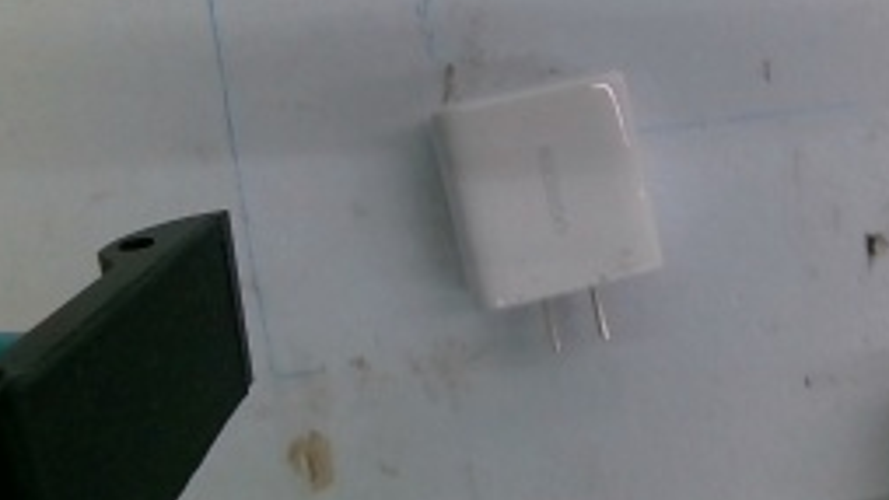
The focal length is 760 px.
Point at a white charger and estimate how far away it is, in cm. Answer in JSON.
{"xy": [537, 148], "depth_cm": 18.0}
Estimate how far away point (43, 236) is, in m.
0.189
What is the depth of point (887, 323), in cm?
21.6
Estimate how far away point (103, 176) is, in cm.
18.9
